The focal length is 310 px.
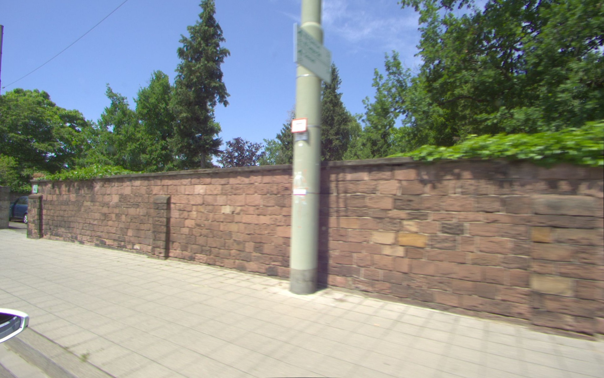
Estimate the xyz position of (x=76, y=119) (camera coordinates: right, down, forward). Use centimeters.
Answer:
(-3103, -991, 4237)

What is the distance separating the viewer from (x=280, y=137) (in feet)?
81.4

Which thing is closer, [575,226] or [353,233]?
[575,226]

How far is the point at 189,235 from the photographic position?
686 cm

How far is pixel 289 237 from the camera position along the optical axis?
534cm

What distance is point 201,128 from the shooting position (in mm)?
14940

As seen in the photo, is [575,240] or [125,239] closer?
[575,240]

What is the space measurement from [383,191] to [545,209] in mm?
1872

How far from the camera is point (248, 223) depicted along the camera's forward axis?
5.85 m

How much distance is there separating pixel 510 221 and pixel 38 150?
4093 centimetres

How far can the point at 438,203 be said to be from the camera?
407 cm

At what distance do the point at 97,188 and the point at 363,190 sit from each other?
8223mm

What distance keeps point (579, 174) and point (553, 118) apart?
6.74 m

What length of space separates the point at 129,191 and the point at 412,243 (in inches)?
286

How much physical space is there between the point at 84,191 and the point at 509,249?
10988 mm

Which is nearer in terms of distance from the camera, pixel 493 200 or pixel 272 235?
pixel 493 200

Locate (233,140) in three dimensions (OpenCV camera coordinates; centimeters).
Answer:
(-1353, -1012, 6040)

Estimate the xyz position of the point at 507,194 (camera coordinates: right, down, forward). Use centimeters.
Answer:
(243, -1, 366)

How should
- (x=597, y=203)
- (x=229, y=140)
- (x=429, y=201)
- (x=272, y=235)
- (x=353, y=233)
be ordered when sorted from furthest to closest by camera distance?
(x=229, y=140)
(x=272, y=235)
(x=353, y=233)
(x=429, y=201)
(x=597, y=203)

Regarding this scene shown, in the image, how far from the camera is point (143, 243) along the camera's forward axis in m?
7.71

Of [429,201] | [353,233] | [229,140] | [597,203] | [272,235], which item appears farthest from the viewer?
[229,140]

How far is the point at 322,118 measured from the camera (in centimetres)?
476

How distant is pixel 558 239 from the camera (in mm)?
3351
